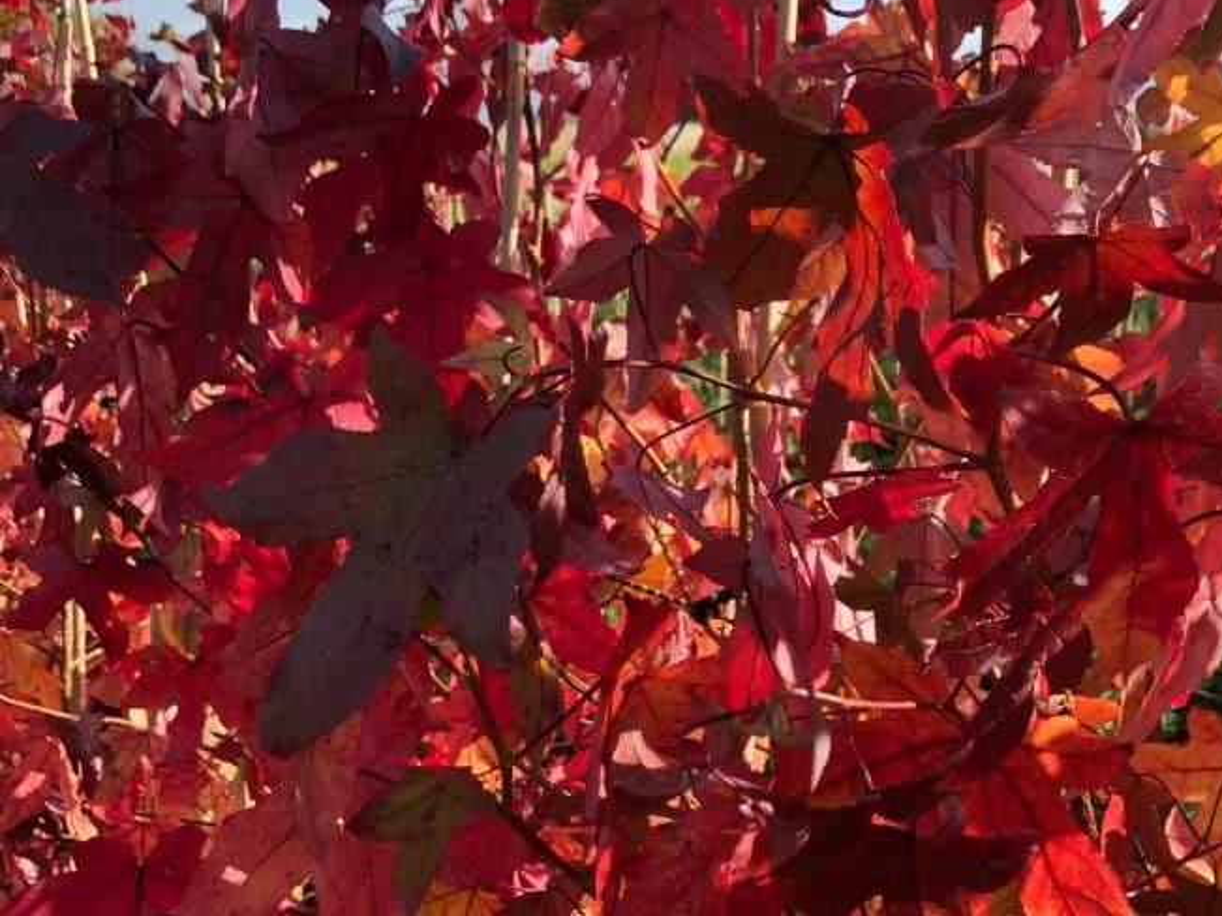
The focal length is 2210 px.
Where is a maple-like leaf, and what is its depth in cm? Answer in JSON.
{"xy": [395, 537], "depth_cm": 68.4}
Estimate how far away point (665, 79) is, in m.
0.824
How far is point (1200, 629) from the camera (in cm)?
78.2
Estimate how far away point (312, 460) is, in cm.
69.3
